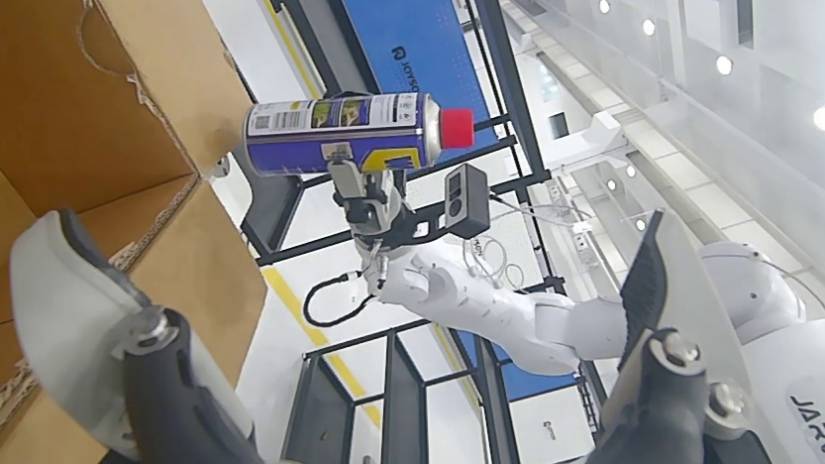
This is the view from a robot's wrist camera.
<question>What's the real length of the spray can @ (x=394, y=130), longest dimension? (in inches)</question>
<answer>Based on the photo, the length of the spray can @ (x=394, y=130) is estimated at 8 inches.</answer>
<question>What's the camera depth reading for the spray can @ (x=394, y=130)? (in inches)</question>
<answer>Along the camera's viewing axis, the spray can @ (x=394, y=130) is 15 inches out.</answer>
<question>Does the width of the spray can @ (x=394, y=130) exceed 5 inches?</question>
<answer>No.</answer>
